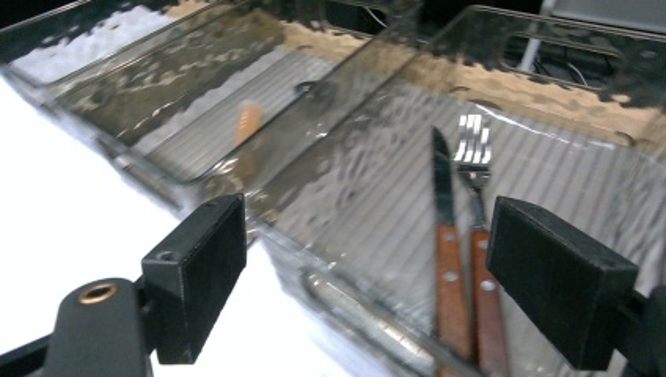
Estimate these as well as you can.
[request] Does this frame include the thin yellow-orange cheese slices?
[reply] nope
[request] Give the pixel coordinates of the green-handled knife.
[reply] not visible
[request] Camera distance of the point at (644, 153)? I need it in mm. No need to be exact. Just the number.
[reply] 223
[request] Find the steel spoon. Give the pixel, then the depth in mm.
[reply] can't see any steel spoon
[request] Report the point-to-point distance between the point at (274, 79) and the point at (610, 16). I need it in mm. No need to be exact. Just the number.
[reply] 1403
